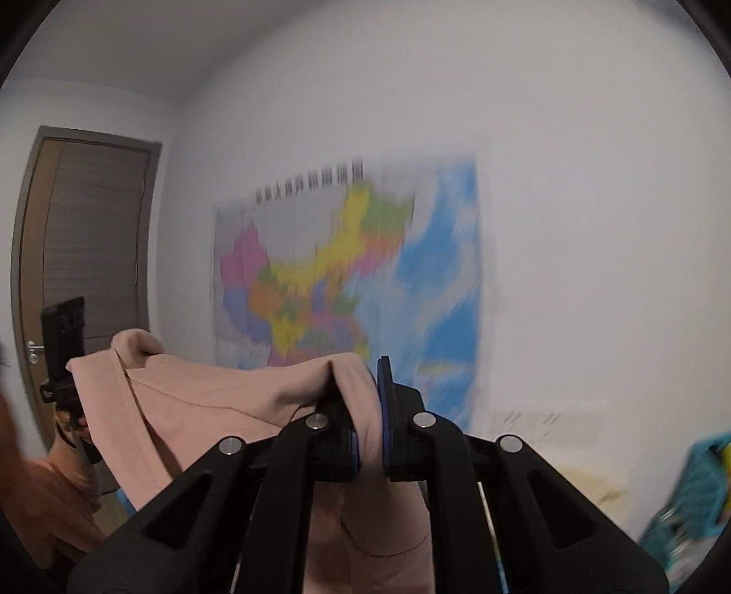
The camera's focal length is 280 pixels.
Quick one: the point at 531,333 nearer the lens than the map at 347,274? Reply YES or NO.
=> YES.
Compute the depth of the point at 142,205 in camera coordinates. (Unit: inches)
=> Approx. 46.4 in.
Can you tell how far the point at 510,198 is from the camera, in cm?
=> Approx. 48.2 cm.
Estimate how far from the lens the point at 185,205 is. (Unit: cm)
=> Approx. 107.7 cm.
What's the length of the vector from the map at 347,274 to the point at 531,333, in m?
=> Approx. 0.428 m.
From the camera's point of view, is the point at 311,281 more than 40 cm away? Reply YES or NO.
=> YES.
